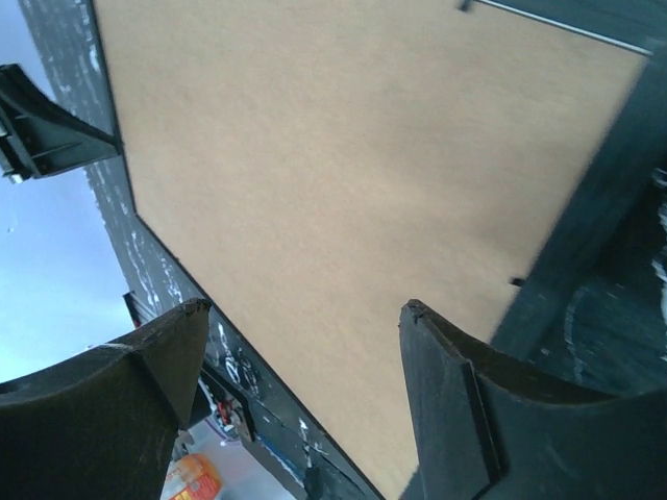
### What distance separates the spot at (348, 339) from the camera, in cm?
Approx. 27.5 cm

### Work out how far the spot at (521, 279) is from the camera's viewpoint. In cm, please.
Approx. 16.8 cm

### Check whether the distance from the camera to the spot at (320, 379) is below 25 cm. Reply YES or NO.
NO

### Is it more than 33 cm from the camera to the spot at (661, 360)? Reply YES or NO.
NO

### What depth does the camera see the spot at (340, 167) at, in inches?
Approx. 8.7 in

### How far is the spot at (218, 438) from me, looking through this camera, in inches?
Approx. 27.8 in

